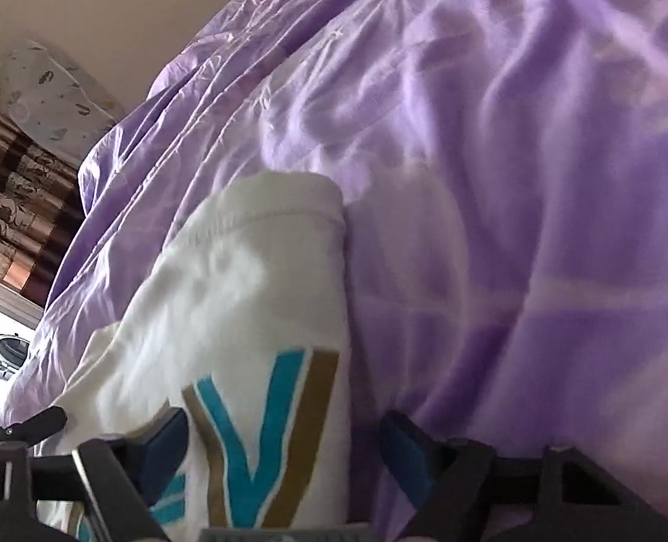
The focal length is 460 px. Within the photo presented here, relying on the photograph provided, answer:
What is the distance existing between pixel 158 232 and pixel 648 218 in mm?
315

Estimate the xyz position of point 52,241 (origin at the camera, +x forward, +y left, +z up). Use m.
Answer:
(1.340, 0.945, 0.119)

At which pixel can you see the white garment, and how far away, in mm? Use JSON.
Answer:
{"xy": [242, 295], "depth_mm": 162}

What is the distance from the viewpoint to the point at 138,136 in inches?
21.02

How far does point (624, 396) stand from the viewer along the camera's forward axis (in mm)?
87

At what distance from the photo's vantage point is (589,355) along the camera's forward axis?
98 mm

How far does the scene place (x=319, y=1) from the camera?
0.383 m

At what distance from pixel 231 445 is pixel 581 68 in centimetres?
17.5

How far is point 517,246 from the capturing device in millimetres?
125

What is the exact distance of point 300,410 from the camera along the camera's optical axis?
0.437ft

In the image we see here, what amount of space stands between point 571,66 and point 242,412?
166 mm

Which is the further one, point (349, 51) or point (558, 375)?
point (349, 51)

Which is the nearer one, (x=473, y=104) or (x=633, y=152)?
(x=633, y=152)

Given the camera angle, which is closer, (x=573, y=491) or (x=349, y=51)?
(x=573, y=491)

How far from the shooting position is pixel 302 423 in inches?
5.16

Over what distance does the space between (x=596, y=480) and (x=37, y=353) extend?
46.5 centimetres

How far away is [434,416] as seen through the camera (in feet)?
0.391

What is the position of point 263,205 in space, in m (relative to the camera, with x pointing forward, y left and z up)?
(0.180, 0.028, 0.026)
